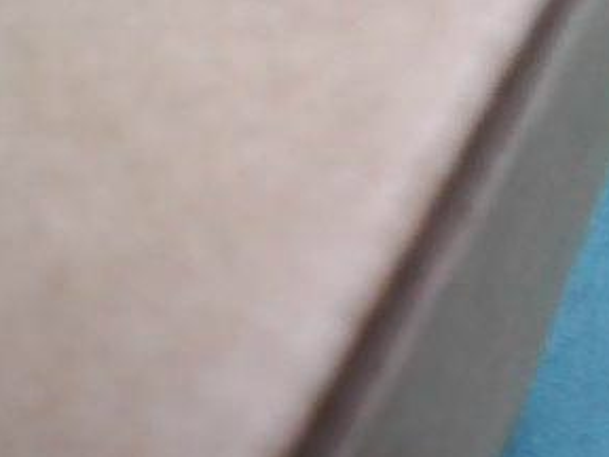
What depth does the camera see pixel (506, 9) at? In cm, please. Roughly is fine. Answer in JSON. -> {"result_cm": 7}
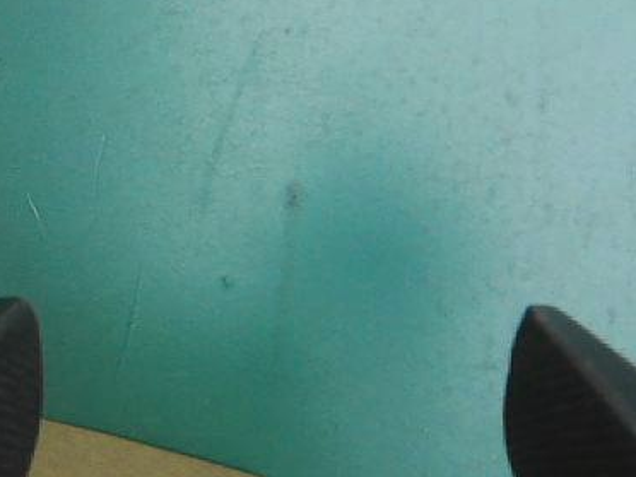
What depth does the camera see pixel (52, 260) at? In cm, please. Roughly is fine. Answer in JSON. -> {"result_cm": 30}
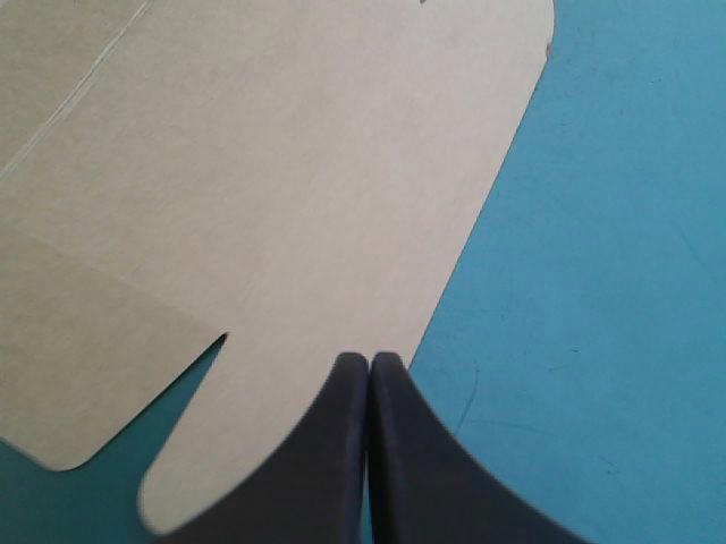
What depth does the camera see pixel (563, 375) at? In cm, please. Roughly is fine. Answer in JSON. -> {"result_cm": 31}
